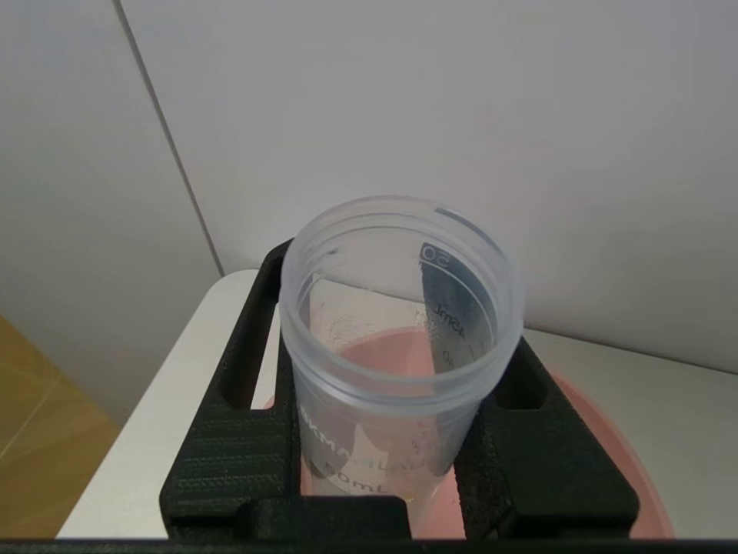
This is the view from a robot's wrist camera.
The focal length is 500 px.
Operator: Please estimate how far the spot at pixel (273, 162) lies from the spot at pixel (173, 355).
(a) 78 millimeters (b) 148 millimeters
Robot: (b)
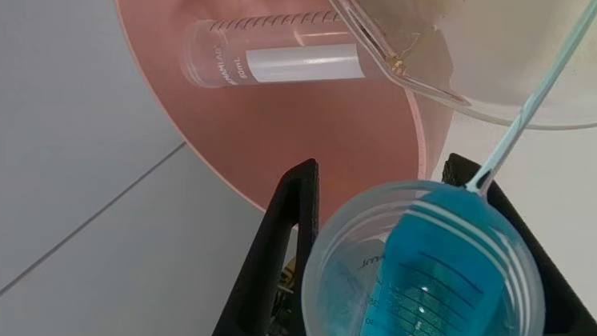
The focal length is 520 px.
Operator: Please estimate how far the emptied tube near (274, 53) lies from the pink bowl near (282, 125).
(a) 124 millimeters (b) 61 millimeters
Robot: (b)
